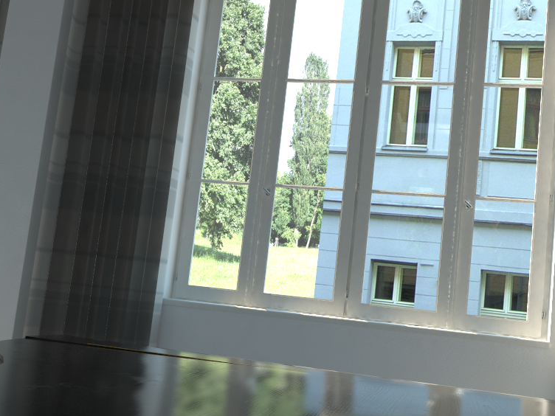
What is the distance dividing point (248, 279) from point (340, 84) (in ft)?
3.90

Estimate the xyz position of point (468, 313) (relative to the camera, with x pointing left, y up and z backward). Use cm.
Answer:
(-96, -53, -326)

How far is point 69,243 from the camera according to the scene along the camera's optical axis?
12.0 ft

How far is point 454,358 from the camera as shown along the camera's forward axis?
3.14 metres

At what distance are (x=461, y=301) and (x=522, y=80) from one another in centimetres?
119

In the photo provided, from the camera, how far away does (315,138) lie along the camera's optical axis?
11.9 ft

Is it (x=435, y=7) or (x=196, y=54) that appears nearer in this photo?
(x=435, y=7)

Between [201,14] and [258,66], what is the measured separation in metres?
0.46

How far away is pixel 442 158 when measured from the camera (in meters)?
3.42

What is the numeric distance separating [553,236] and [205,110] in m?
2.00

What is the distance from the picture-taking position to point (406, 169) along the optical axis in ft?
11.3

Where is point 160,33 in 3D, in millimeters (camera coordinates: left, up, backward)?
(665, 993, -3766)

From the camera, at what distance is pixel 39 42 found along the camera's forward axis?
3898mm

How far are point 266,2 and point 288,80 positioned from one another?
1.64ft

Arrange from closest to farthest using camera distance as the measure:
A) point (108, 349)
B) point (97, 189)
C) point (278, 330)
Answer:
point (108, 349) → point (278, 330) → point (97, 189)

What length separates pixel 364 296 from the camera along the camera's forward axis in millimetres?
3402

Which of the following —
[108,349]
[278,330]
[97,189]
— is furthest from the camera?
[97,189]

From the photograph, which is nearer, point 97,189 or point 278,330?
point 278,330

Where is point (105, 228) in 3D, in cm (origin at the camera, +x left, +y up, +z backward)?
(94, -11, -358)

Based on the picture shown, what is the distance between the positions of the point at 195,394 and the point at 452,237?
8.57 ft

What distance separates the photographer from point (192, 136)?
12.5 feet

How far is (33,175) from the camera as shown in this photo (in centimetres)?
376

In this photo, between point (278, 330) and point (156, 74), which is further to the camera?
point (156, 74)
